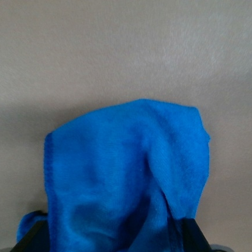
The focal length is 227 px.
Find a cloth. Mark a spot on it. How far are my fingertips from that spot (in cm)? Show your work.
Where the fingertips would meet: at (116, 223), depth ≈ 16.4 cm
Cloth: at (130, 169), depth ≈ 14.0 cm
Forward = object depth − fingertip depth = 14.0 − 16.4 = -2.4 cm
Right of the fingertips ≈ 1.0 cm
Down from the fingertips ≈ -4.2 cm
Total distance = √(forward² + right² + down²) = √((-2.4)² + 1.0² + (-4.2)²) = 4.9 cm
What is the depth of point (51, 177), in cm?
14.4
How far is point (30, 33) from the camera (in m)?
0.145
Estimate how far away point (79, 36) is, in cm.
14.6
